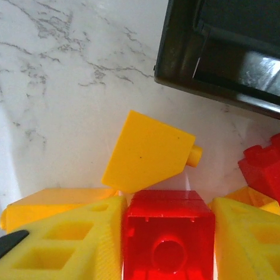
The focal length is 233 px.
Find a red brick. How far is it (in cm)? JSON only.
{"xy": [168, 238], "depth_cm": 7.7}
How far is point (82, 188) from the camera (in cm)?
12.2
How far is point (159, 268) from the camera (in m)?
0.08
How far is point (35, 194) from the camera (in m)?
0.11
